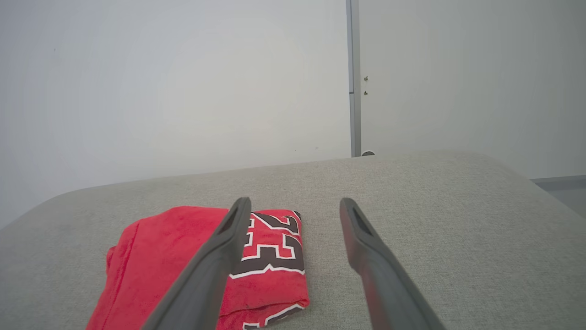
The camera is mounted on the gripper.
**Question:** How far apart, point to point, are point (x=242, y=164) and point (x=516, y=307)? In meters, please. Leave out the unit.
**Answer:** 0.653

**Question:** Estimate the camera's range to point (x=205, y=259). In meters, please. Leave out the unit.
**Answer:** 0.072

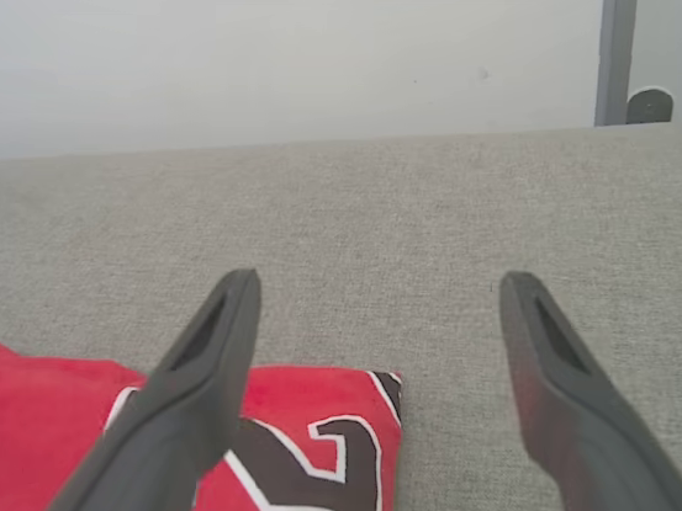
**Question:** How far apart, point to point, are point (x=481, y=189) and point (x=459, y=237)? In meters, please. Leave out the unit.
**Answer:** 0.045

**Question:** Estimate the camera's range to point (x=172, y=209). In meters, please. Leave out the unit.
**Answer:** 0.368

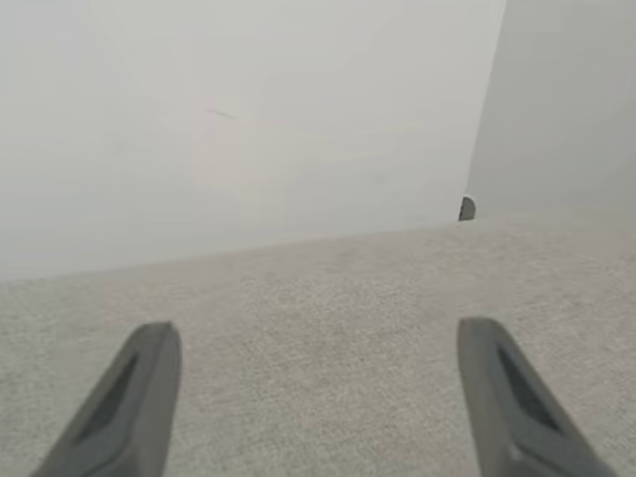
**Question:** How far apart, point to point, are point (x=559, y=127) and point (x=80, y=340)? In meters, please. Leave out the unit.
**Answer:** 0.598

**Question:** Estimate the camera's range to point (x=448, y=114). In meters, please. Leave out the unit.
**Answer:** 0.631

